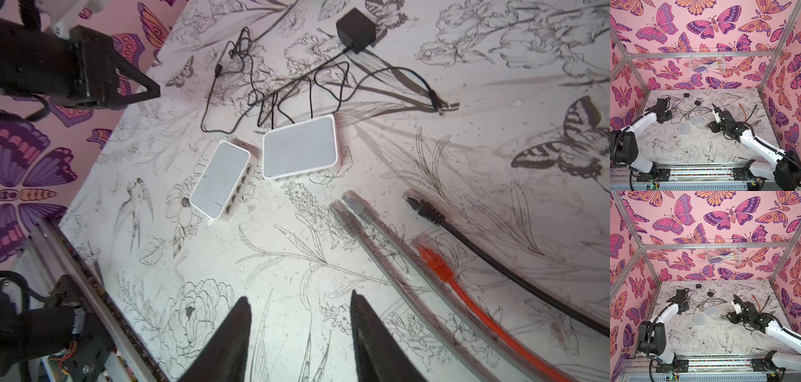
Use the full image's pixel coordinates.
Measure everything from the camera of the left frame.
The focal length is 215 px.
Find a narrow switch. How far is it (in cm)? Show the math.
Position in the image: (221, 178)
Opposite edges: (205, 215), (242, 148)
Apparent size = √((242 - 205)² + (215 - 148)²) = 77 px
Real size ≈ 10.4 cm
Distance = focal length · real size / apparent size = 215 · 10.4 / 77 = 29.0 cm
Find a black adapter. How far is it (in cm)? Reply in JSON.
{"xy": [355, 30], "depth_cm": 30.0}
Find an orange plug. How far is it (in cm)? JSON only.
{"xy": [432, 261], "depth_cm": 20.2}
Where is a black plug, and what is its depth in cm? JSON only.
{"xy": [417, 202], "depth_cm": 22.6}
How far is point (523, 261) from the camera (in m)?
0.189
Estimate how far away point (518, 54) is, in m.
0.240
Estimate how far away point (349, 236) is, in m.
0.247
